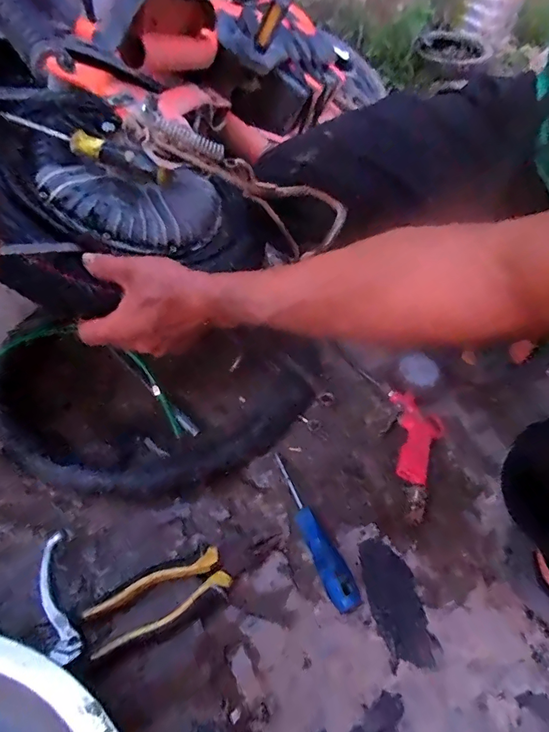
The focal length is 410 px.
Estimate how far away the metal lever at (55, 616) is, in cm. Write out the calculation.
Edge pixels: (50, 537), (67, 664)
Actual size ≈ 11.7 cm
Size in the image = √((67 - 50)² + (664 - 537)²) = 128 px
Depth = focal length × actual size / size in the image = 410 × 11.7 / 128 = 37.5 cm
